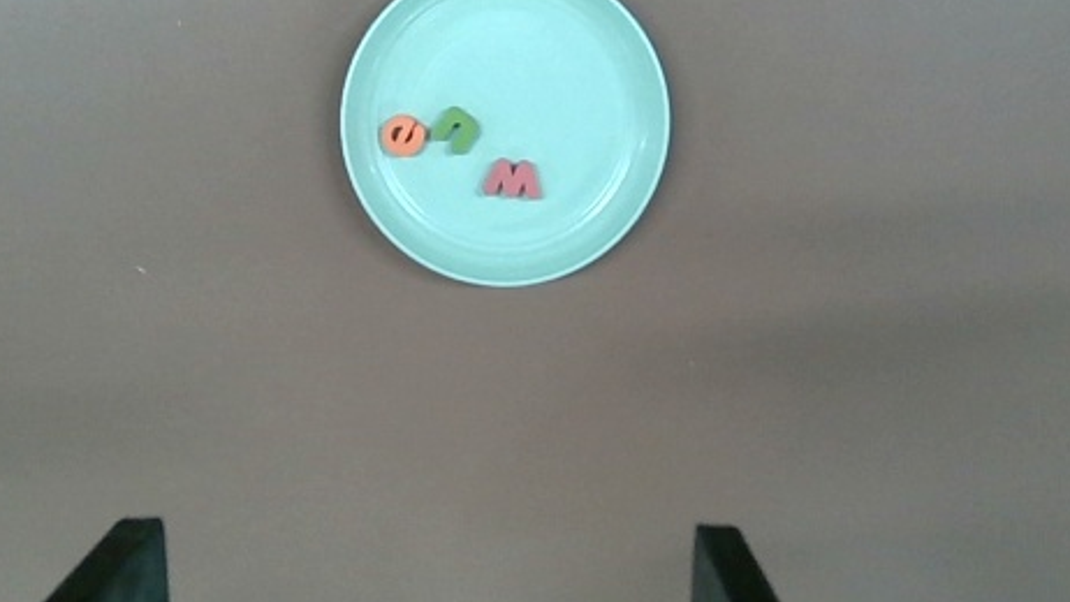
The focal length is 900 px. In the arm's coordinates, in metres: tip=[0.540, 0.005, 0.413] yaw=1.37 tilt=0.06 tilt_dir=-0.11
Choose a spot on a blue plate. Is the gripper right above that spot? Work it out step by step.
Blue plate: pixel (519, 42)
Spot straight below the gripper: (469, 202)
Offset right in the picture ~ 0.032 m
Offset up in the picture ~ 0.099 m
Picture right, in the arm's axes = (cos(yaw), sin(yaw)) = (cos(1.37), sin(1.37)) = (0.199, 0.980)
Picture up, in the arm's axes = (-sin(yaw), cos(yaw)) = (-0.980, 0.199)
Move = offset right * picture right + offset up * picture up = 0.032 * (0.199, 0.980) + 0.099 * (-0.980, 0.199) = (-0.091, 0.051) m
Goal = tip + move = (0.540, 0.005) + (-0.091, 0.051) = (0.449, 0.056) m
Distance to move = sqrt((-0.091)**2 + 0.051**2) = 0.104 m
Lined up (within 0.02 m)? 0.104 >= 0.02, so no
